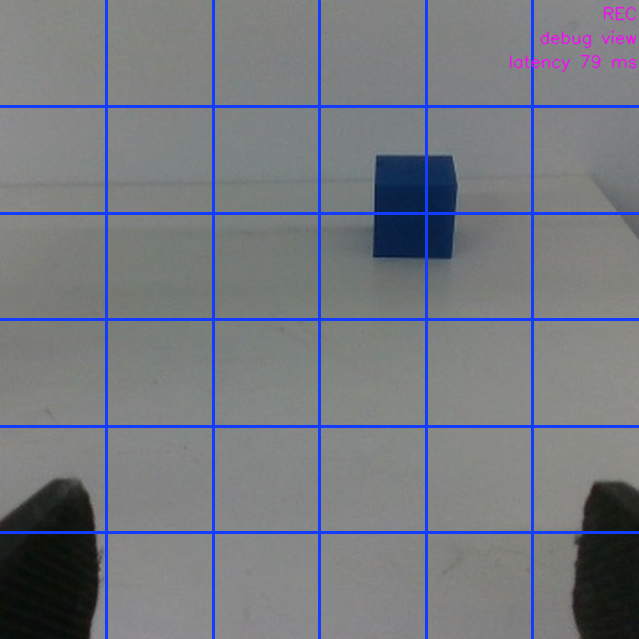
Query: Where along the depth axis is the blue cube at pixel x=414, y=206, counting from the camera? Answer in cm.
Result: 49.6 cm
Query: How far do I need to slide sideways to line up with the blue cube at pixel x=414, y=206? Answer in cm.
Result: 6.6 cm right
